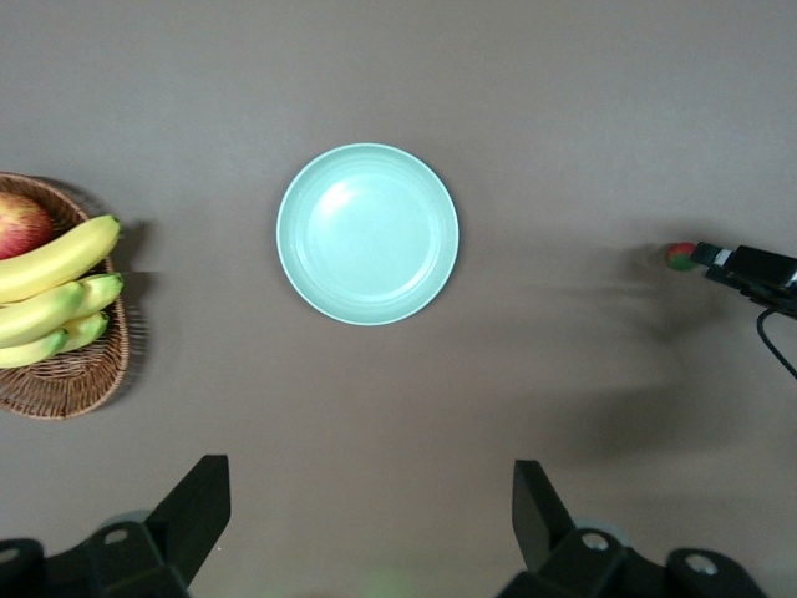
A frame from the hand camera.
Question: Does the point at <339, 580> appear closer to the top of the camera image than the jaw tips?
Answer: No

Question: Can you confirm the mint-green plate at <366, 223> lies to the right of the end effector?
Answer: No

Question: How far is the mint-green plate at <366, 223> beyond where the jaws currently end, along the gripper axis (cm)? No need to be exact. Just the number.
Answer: 39

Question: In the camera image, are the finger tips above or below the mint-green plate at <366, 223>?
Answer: Below

